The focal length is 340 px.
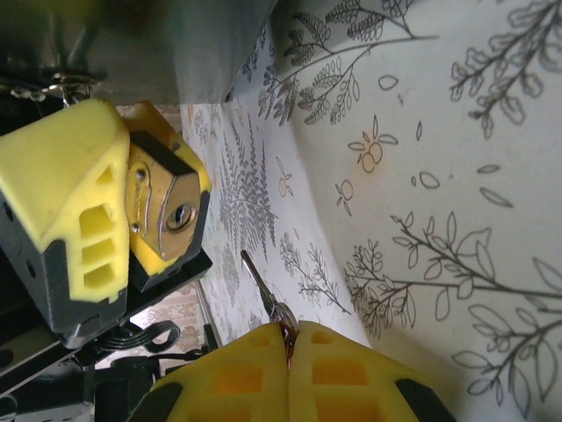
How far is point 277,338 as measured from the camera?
79 millimetres

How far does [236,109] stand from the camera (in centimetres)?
20.3

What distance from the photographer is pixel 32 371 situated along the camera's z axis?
12.1 centimetres

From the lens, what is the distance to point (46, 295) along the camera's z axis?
0.313 feet

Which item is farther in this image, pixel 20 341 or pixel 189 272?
pixel 189 272

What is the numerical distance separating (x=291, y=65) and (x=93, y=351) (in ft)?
0.524

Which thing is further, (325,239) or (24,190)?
(325,239)

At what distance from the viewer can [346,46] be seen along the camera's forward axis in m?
0.086

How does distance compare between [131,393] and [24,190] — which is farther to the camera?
[131,393]

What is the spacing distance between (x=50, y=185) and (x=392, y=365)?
9.1cm

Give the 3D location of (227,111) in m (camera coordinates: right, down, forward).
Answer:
(-0.037, -0.066, 0.228)

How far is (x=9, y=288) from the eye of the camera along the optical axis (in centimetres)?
12.1

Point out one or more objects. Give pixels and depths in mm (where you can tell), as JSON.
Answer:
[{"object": "keyhole", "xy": [181, 214], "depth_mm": 97}, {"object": "padlock", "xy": [164, 211], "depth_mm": 91}, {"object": "key", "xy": [262, 283]}]

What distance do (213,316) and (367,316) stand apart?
39.8 centimetres

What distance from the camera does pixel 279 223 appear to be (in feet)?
0.496

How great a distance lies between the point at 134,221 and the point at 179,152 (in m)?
0.024

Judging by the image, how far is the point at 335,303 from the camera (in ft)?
0.355

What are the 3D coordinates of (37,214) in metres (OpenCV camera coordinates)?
(-0.062, 0.001, 0.085)
